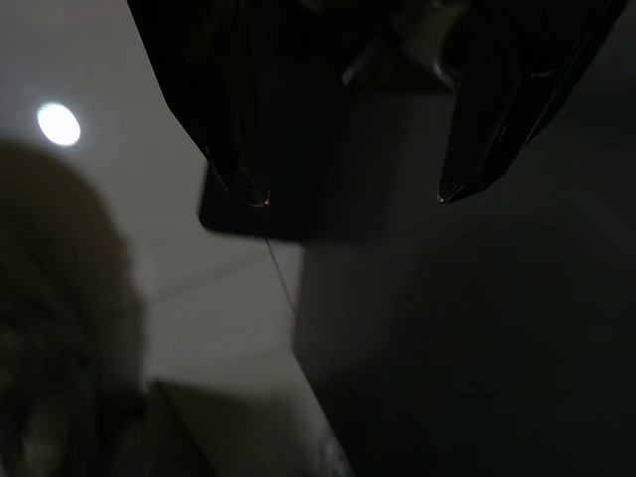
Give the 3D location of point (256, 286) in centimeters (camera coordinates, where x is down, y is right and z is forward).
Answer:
(8.5, -13.1, 84.0)

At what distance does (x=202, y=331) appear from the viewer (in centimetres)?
83.1

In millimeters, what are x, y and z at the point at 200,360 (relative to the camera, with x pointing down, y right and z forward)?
(244, -255, 850)

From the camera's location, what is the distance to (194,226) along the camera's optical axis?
75.2 centimetres

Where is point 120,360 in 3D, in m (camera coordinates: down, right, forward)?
(0.234, -0.408, 0.811)

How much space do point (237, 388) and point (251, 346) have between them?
0.11 metres

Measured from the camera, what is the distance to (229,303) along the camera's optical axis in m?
0.83

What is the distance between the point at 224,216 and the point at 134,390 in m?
0.42

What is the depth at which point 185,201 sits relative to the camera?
72.7 cm

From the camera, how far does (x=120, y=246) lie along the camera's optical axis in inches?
28.81

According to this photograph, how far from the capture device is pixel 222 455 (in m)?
0.95

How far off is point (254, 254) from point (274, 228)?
0.07 m

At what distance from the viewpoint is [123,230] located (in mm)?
719

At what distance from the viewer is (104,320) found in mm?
783

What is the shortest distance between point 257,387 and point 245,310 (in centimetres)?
20.0

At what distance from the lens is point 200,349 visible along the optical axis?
843 mm
